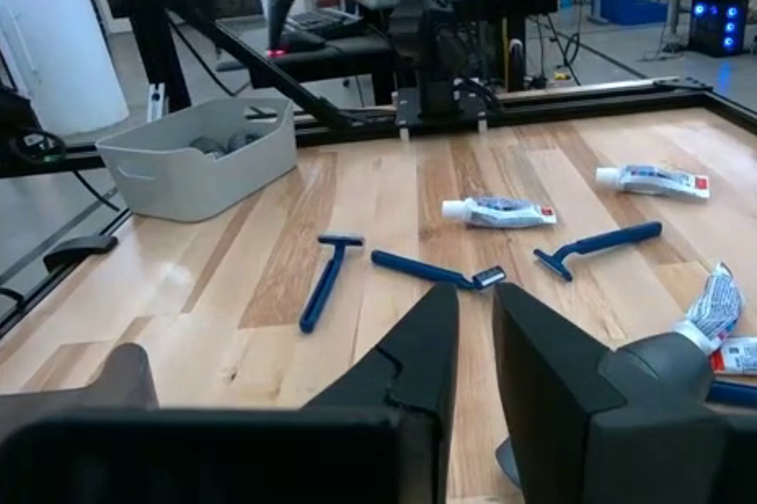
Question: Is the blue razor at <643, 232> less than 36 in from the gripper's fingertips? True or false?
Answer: true

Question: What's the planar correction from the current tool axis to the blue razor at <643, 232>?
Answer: right by 6.6 in, down by 4.4 in

